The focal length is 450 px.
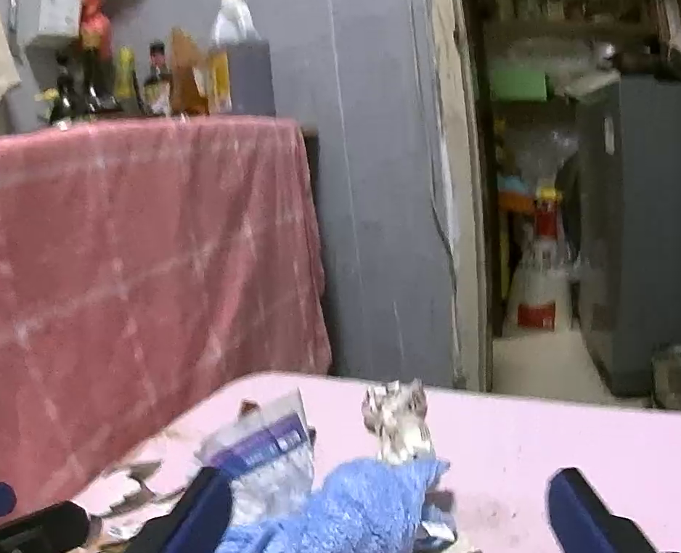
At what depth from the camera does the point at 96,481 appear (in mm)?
266

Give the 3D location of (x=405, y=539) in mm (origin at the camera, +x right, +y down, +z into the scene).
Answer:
(24, 104, 154)

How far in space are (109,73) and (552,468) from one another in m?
0.899

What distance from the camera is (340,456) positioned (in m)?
0.278

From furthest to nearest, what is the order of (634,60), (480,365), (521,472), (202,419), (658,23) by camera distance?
(658,23), (634,60), (480,365), (202,419), (521,472)

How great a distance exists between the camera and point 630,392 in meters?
1.000

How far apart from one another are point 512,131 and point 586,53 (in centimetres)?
51.3

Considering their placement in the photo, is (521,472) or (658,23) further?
(658,23)

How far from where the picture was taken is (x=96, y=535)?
0.212 m

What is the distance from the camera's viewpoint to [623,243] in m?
0.919

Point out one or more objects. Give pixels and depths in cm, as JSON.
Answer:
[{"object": "blue cloth", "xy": [340, 536], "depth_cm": 14.5}]

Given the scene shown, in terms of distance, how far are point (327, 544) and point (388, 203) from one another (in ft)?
2.101

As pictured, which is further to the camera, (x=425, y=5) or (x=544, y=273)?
(x=544, y=273)

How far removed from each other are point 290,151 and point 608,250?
896 mm

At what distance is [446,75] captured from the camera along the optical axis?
65.6 cm

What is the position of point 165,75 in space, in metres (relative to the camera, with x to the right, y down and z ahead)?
(-0.343, -0.399, 0.762)

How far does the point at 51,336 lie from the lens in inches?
11.32

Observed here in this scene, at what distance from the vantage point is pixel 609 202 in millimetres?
1013
